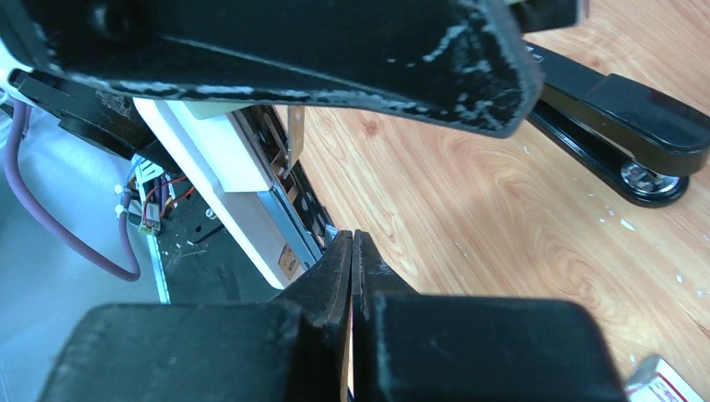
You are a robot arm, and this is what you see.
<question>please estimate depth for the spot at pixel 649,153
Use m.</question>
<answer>0.190 m</answer>
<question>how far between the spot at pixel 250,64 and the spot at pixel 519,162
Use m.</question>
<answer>0.242 m</answer>
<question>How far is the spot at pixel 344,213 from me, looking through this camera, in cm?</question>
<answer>29.8 cm</answer>
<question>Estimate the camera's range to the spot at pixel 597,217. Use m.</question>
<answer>0.232 m</answer>
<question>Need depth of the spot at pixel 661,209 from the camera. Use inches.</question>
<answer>8.7 in</answer>
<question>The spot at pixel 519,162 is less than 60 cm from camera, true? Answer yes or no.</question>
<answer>yes</answer>
